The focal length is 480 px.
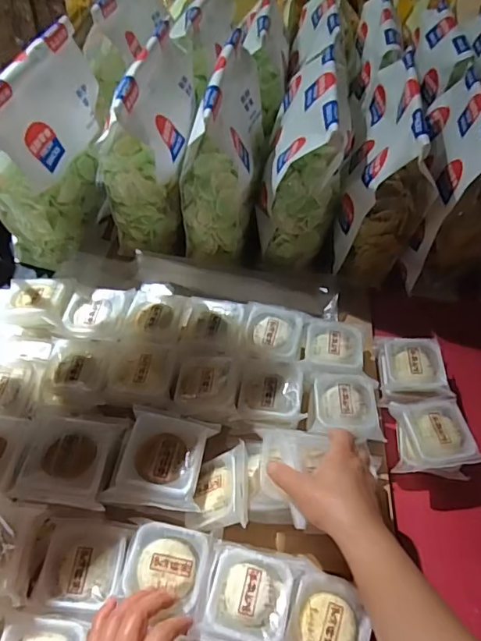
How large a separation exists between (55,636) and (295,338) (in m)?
0.439

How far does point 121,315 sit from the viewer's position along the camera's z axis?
696mm

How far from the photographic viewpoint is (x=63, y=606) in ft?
1.564

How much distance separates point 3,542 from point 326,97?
2.175 ft

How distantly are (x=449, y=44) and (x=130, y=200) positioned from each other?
0.585 meters

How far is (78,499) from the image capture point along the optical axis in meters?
0.528

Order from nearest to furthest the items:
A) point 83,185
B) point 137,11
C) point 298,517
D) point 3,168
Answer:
point 298,517, point 3,168, point 83,185, point 137,11

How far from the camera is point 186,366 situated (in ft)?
2.096

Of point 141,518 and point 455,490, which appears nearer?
point 141,518

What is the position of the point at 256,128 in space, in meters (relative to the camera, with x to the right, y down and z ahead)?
(0.026, -0.314, 0.785)

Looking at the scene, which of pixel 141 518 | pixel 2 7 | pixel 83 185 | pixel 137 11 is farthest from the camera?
pixel 2 7

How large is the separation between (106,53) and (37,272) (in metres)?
0.427

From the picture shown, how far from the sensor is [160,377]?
62.3cm

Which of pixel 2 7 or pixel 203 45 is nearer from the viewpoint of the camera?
pixel 203 45

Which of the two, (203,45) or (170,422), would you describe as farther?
(203,45)

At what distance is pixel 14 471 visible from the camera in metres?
0.534

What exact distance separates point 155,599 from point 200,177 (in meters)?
0.546

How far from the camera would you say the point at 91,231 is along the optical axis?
0.869 metres

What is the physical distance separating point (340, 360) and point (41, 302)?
429mm

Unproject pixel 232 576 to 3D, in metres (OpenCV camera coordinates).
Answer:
(-0.008, 0.264, 0.495)

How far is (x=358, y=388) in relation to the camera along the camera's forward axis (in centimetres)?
64.0

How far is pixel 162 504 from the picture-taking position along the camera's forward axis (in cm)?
52.6

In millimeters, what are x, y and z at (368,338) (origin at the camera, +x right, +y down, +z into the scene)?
(202, 29, 758)
